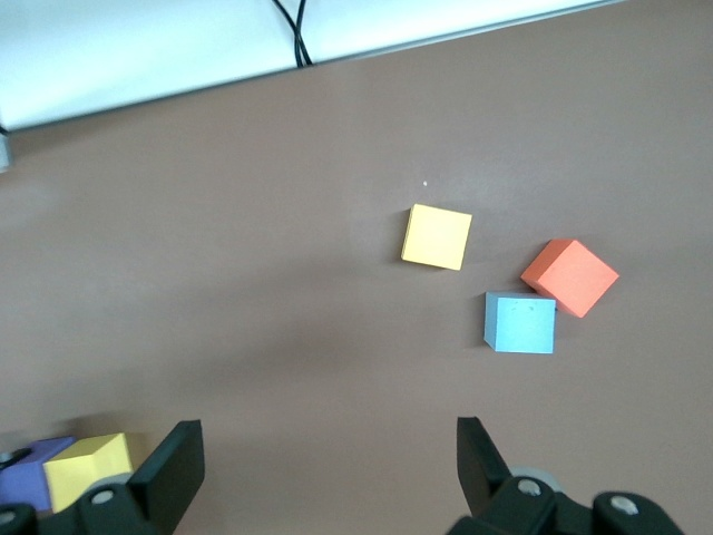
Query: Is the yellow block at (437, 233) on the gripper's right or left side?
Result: right
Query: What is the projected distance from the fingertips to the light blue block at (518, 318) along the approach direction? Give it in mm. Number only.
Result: 295
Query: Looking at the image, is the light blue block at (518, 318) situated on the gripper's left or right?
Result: right
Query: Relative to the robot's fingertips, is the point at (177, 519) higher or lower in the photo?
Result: Lower.
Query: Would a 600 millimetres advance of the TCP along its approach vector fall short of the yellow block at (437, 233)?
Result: No.
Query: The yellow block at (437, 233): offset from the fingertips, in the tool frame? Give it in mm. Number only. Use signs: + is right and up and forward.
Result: (97, 63, 306)
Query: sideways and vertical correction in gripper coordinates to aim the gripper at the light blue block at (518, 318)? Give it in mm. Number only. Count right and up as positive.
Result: (185, -27)
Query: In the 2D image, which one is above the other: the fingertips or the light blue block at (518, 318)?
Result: The light blue block at (518, 318).
